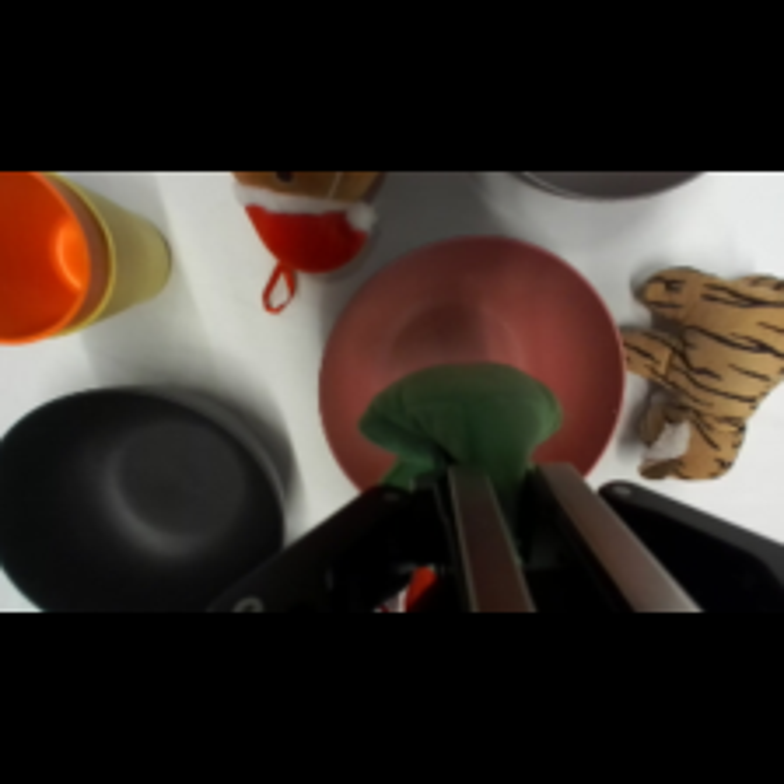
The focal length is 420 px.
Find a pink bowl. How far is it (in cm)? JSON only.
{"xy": [474, 288], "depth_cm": 27.1}
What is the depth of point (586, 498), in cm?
9.7
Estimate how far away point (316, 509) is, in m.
0.324
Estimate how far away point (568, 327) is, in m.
0.258
